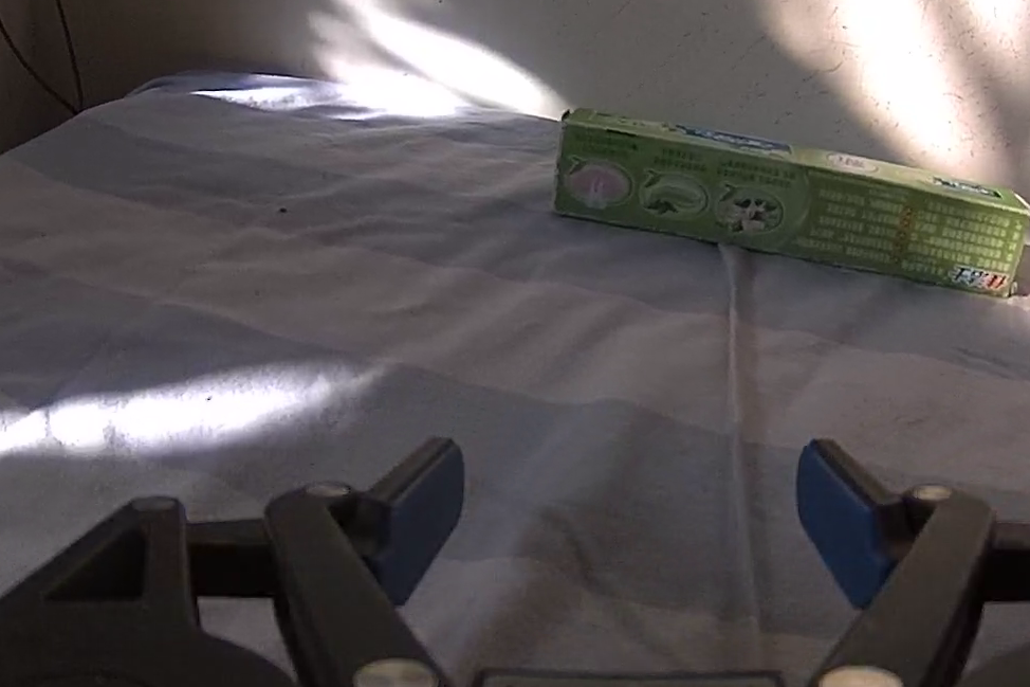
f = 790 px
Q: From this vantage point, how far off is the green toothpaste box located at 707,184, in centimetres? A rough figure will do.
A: 31cm
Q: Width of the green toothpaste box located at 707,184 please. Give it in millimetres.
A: 43mm
